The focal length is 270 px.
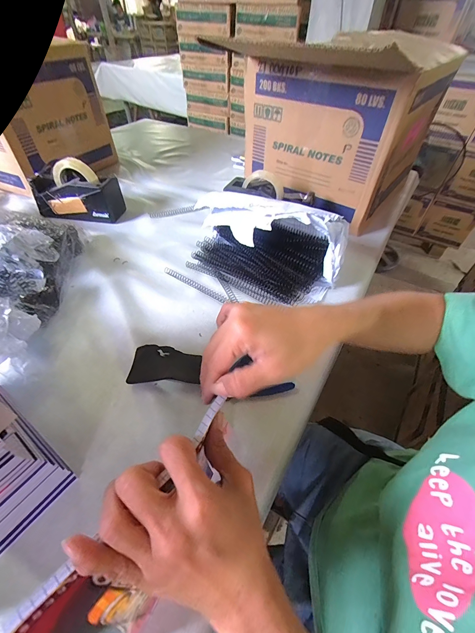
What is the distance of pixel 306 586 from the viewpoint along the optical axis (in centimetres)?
34.9

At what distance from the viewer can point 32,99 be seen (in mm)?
655

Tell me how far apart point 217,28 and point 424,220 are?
1.644m

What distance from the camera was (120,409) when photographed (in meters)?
0.365

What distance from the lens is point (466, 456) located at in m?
0.214

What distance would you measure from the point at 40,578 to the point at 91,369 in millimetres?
227

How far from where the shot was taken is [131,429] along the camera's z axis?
345 millimetres

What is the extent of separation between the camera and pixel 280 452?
12.59 inches

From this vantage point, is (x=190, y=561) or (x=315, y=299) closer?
(x=190, y=561)

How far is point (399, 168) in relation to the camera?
2.130 feet

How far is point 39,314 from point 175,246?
29.1 cm

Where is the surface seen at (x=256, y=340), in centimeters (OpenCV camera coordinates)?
(1.4, 1.8, 20.3)

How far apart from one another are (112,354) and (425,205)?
2.009m

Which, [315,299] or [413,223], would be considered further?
[413,223]

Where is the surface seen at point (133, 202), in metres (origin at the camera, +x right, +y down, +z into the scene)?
(-0.277, -0.305, 0.730)

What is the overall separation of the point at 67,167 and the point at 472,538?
0.851 m

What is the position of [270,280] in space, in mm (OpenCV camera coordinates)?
(61, -65, 500)

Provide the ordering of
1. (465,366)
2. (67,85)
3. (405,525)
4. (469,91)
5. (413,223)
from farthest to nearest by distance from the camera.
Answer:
(413,223) → (469,91) → (67,85) → (465,366) → (405,525)

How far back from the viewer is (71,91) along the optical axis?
714 mm

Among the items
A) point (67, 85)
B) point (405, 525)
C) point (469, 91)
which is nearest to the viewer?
point (405, 525)

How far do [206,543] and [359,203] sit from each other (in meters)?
0.645

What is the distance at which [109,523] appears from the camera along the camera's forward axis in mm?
156
